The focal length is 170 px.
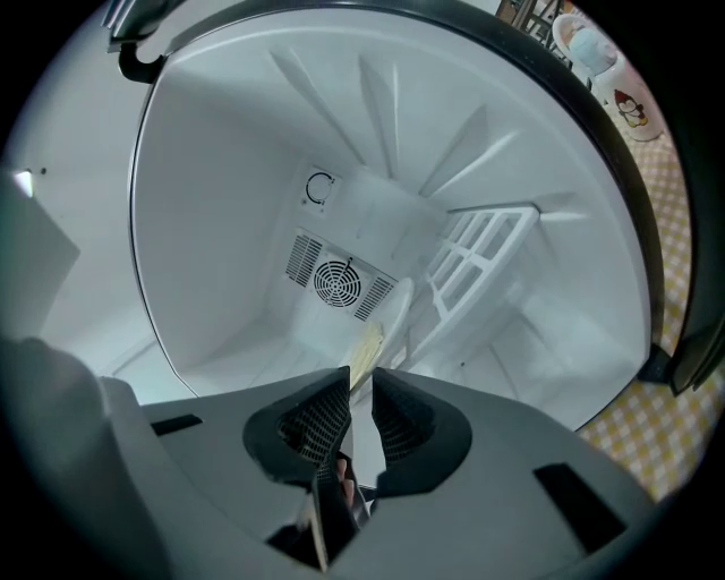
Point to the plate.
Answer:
(380, 323)

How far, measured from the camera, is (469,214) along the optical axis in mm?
124

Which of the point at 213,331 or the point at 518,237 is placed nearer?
the point at 518,237

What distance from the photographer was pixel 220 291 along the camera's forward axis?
20.2cm

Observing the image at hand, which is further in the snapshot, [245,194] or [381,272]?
[381,272]

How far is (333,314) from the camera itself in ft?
1.010

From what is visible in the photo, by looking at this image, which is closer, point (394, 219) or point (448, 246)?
point (448, 246)

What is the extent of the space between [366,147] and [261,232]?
192 mm

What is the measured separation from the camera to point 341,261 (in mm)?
259

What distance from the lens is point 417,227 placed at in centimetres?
22.2

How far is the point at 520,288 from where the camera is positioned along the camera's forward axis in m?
0.200

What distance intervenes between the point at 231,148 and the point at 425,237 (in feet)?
0.808

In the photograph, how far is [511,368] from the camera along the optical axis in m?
0.162

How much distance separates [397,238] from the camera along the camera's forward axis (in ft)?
0.769

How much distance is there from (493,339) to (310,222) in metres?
0.331

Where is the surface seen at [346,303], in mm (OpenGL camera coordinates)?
(-28, -29, -288)

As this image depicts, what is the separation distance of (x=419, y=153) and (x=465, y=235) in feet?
0.217

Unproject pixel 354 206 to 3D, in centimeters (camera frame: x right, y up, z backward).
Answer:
(-1.2, 11.2, -23.0)
